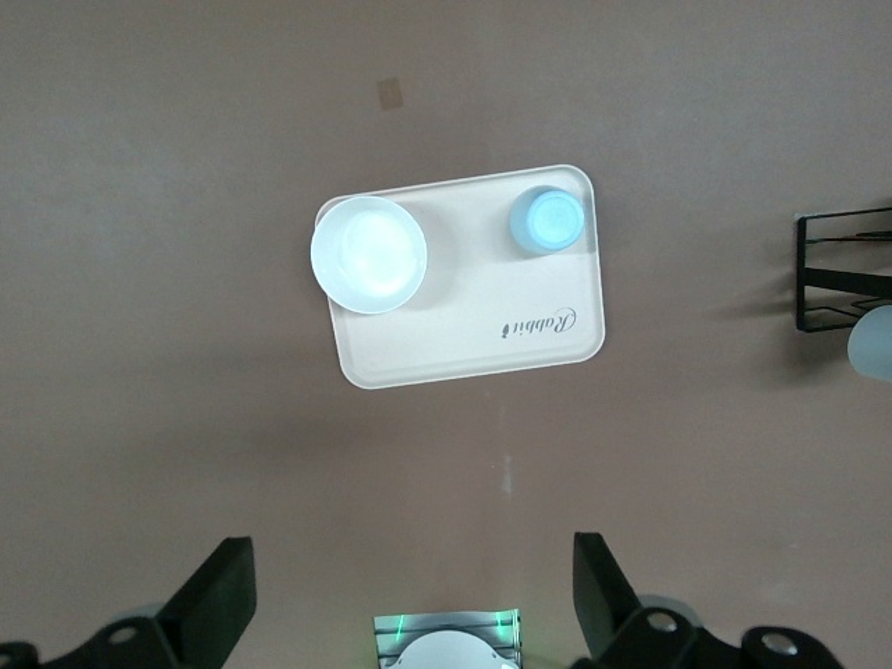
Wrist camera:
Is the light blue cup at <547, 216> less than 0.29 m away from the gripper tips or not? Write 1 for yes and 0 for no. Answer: 0
